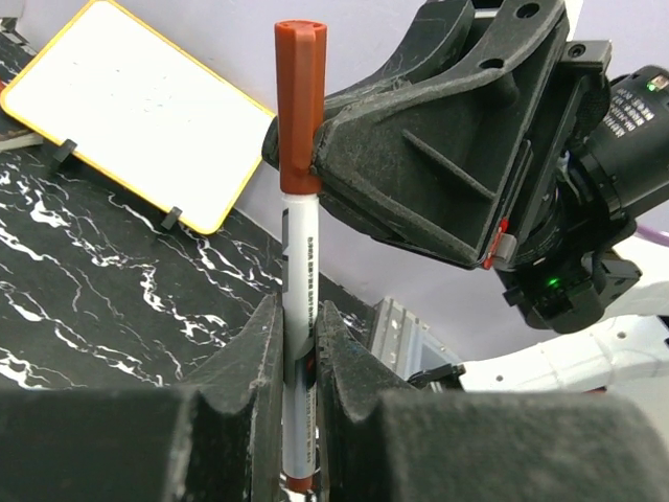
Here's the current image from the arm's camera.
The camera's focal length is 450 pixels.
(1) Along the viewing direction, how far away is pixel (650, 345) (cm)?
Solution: 42.7 cm
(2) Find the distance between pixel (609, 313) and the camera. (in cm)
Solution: 32.9 cm
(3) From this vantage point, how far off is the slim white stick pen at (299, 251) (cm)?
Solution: 11.9 cm
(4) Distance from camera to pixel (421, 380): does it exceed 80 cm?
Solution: No
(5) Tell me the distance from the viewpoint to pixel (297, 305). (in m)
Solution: 0.123 m
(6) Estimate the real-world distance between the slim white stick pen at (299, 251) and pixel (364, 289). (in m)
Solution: 0.658 m
